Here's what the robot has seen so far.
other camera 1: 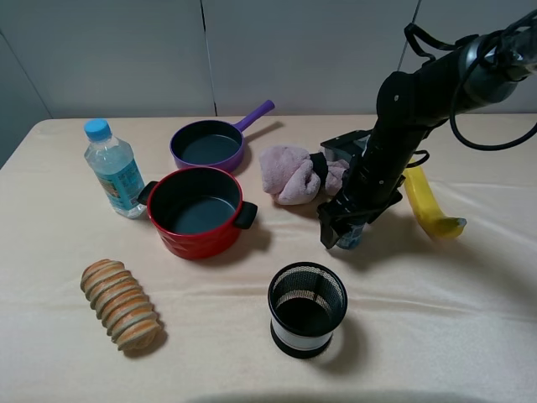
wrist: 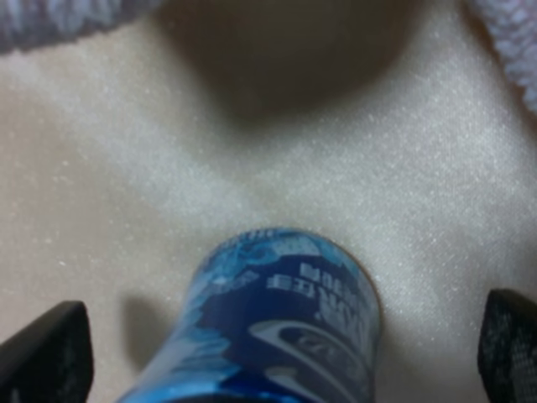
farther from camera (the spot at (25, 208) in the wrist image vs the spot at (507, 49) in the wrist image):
the spot at (25, 208) in the wrist image
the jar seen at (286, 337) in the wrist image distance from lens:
0.09 m
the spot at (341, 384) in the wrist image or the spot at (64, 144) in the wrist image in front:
the spot at (341, 384) in the wrist image
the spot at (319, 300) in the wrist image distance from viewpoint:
0.10 m
